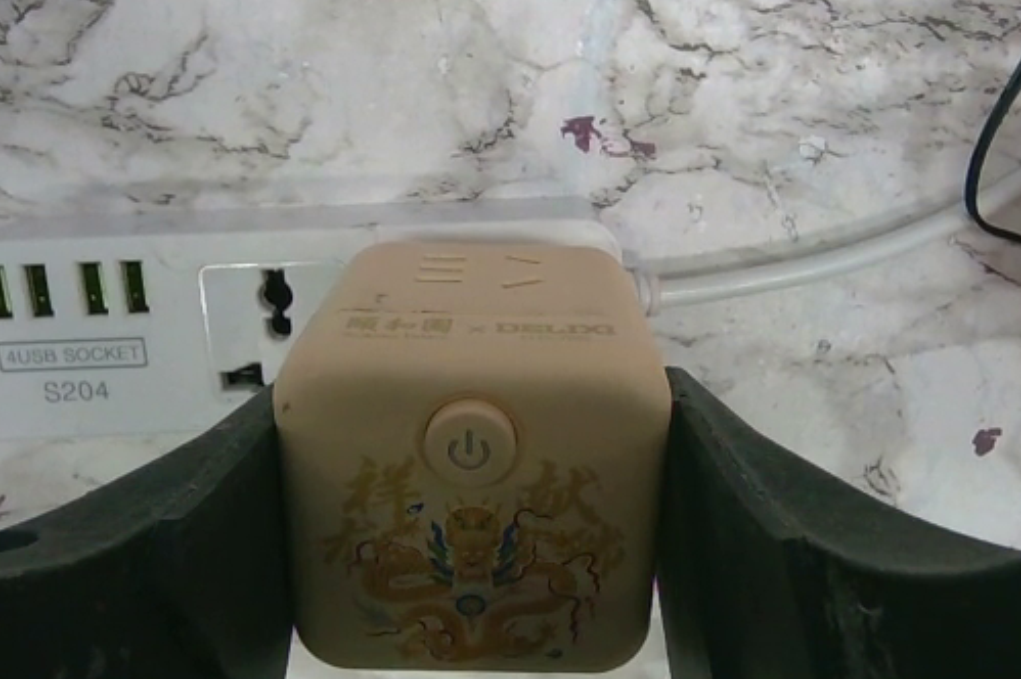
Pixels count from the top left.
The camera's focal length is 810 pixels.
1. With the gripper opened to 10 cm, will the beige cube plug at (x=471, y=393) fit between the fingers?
yes
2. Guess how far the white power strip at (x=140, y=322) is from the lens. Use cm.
20.3 cm
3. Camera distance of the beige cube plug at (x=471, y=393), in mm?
111 mm
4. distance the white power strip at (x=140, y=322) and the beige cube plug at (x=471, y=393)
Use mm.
129 mm
